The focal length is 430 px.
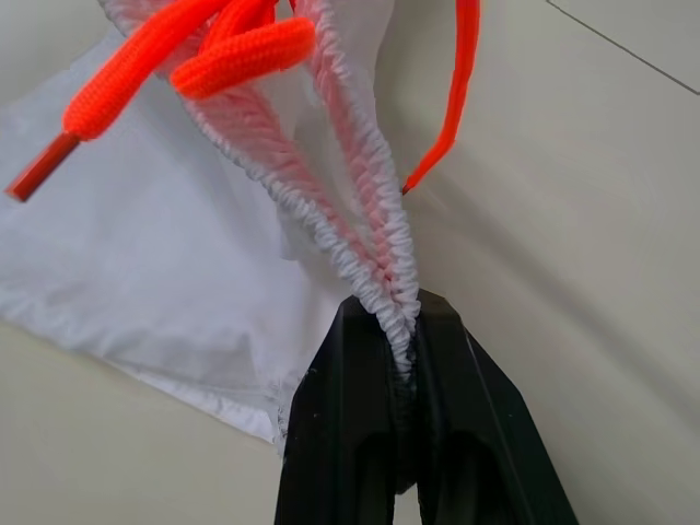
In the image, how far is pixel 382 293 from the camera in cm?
7.0

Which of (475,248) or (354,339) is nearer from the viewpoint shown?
(354,339)

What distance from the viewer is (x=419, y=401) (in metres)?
0.06

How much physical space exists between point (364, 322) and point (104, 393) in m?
0.14

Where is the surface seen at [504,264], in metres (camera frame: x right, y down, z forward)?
(0.061, 0.000, 0.166)

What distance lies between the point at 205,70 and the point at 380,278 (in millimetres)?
42

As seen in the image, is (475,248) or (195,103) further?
(475,248)

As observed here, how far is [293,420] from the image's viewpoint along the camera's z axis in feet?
0.20

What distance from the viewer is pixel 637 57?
0.21m

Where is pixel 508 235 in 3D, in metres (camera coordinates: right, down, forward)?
(0.064, -0.011, 0.172)

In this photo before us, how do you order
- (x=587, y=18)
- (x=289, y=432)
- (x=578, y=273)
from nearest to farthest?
(x=289, y=432) → (x=578, y=273) → (x=587, y=18)

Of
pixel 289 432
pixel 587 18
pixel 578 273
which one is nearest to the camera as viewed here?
pixel 289 432

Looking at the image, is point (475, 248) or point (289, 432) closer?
point (289, 432)

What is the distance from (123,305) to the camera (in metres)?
0.17

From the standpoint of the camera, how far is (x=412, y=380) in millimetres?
67

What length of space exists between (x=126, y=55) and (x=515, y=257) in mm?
145

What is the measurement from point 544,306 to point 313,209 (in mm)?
117

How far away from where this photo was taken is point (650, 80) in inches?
7.76

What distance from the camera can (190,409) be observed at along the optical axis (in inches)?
6.23

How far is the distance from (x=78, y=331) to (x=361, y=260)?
0.16 m

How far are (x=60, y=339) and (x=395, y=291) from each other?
166 mm

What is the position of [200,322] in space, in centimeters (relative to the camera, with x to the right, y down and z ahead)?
(-5.6, 2.3, 16.5)

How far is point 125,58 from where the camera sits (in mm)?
66
